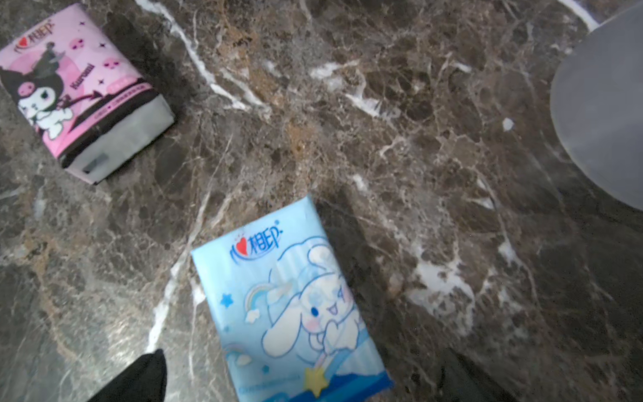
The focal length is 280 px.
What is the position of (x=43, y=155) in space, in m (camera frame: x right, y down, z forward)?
(-0.155, -0.024, 0.145)

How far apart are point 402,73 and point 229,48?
9.9 centimetres

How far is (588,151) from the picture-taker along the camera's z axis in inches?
5.60

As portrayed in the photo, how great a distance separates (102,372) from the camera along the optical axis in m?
0.122

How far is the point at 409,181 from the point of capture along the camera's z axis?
5.74 inches

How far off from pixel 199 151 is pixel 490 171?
5.86 inches

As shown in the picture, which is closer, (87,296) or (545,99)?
(87,296)

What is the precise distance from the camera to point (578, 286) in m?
0.136

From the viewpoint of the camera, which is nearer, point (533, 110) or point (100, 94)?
point (100, 94)

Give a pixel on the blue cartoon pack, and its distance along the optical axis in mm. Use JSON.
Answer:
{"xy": [292, 319], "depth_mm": 104}

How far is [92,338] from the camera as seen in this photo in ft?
0.409

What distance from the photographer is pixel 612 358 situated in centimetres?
13.0

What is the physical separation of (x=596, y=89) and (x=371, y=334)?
0.140 meters

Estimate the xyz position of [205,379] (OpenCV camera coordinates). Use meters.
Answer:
(-0.052, 0.075, 0.123)

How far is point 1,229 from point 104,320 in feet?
0.250

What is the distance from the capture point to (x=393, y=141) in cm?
15.0

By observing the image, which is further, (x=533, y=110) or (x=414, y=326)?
(x=533, y=110)

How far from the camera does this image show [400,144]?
0.150 metres
